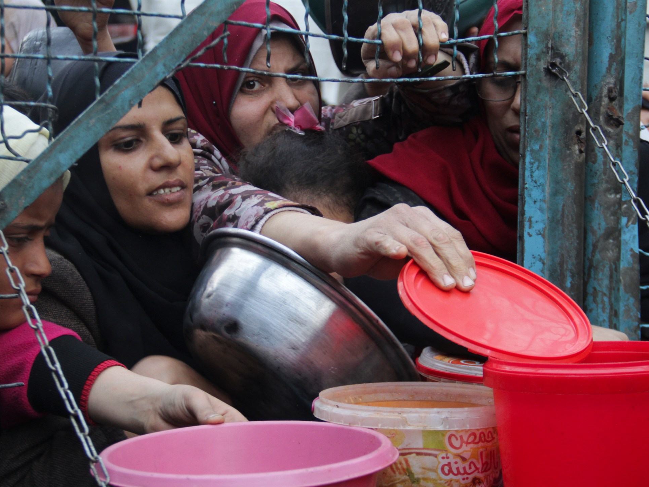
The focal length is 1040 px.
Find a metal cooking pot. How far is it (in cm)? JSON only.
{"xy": [282, 329], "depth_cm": 122.9}
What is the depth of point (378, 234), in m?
1.216
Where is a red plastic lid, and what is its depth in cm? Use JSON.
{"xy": [501, 313], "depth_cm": 119.8}
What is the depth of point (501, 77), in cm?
152.9
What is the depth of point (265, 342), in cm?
123.1
